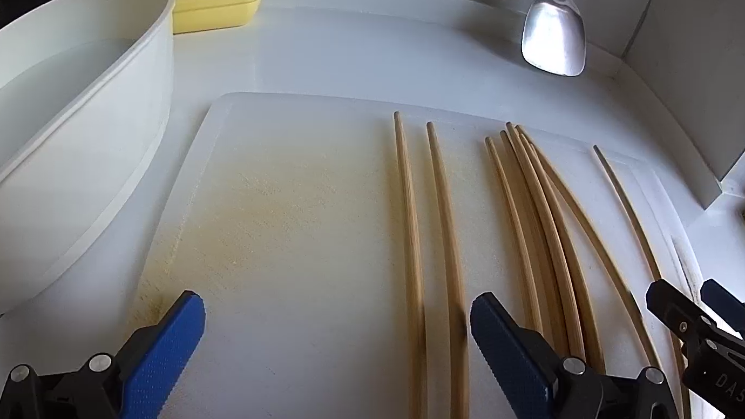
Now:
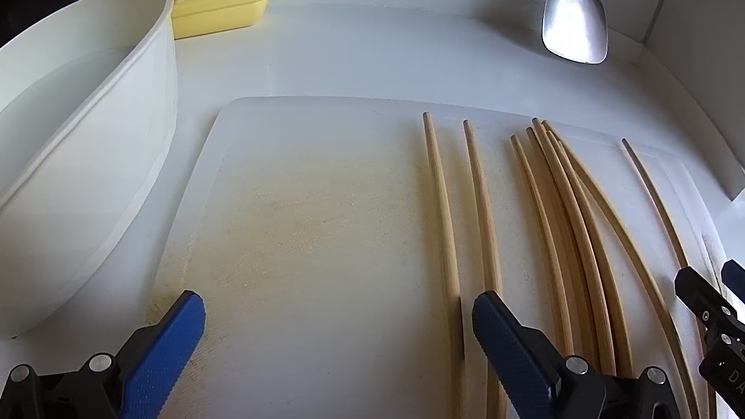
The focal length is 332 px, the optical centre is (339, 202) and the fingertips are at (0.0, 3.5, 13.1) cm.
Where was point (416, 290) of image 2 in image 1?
[383, 279]
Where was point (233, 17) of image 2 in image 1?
[226, 15]
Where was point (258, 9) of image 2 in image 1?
[251, 10]
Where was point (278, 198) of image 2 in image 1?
[264, 186]
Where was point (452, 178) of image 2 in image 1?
[418, 171]
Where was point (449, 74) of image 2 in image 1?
[427, 79]
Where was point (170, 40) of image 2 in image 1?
[170, 33]
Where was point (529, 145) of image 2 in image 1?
[502, 147]
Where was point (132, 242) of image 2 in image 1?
[125, 220]
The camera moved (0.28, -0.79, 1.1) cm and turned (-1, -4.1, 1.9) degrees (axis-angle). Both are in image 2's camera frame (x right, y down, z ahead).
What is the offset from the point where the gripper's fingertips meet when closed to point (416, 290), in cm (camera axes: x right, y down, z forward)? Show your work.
Match in image 1: (383, 279)
Lens distortion: too large to triangulate
Depth by eye ≈ 12.0 cm
Right of the camera ≈ 2.9 cm
Down from the camera ≈ 3.3 cm
From the fingertips = (right, down, depth) - fingertips = (2.9, 3.3, 12.0) - (0.0, 3.5, 13.1) = (2.9, -0.2, -1.1) cm
Would the fingertips close on that exact spot? maybe
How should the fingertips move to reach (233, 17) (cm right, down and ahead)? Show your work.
Match in image 1: (226, 15)
Lens distortion: too large to triangulate
Depth by eye ≈ 26.2 cm
Right of the camera ≈ -9.8 cm
Down from the camera ≈ -17.2 cm
From the fingertips = (right, down, depth) - fingertips = (-9.8, -17.2, 26.2) - (0.0, 3.5, 13.1) = (-9.8, -20.7, 13.1) cm
Would the fingertips close on that exact spot? no
